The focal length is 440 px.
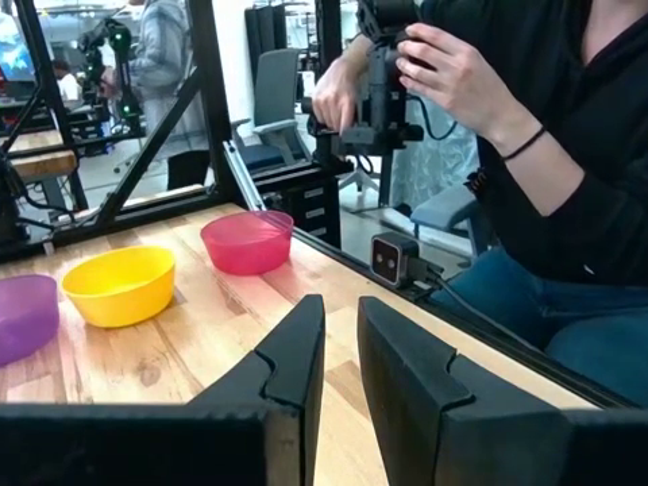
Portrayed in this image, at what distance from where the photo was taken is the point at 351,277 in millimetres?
495

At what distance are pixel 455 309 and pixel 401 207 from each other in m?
2.763

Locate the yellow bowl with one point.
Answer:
(118, 284)

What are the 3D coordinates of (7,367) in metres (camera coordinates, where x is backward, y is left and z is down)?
(-0.385, 0.292, 0.115)

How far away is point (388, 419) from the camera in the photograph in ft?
0.269

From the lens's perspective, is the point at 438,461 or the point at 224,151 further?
the point at 224,151

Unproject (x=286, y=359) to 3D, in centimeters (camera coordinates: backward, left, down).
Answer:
(-7.1, 0.6, 1.9)

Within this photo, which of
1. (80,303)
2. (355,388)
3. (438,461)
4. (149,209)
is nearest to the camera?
(438,461)

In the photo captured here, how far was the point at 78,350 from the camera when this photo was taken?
40.2 cm

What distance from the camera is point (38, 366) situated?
1.260 feet

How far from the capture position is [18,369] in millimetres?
382

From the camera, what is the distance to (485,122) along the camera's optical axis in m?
0.425

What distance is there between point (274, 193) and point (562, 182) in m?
0.572

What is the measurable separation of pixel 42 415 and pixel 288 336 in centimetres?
5.0

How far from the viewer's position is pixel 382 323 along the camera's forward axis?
0.290 feet

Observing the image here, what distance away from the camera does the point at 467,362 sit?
7.2cm

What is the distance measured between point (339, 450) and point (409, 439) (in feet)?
0.763

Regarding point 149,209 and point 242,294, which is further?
point 149,209
